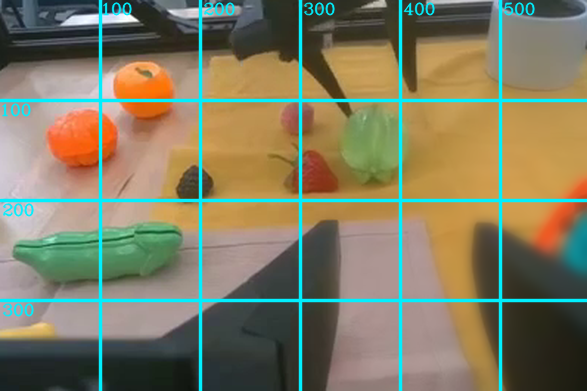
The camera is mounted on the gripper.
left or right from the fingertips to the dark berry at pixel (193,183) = left
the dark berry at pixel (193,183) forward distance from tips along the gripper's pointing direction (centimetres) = 23
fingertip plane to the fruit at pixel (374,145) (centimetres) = 26
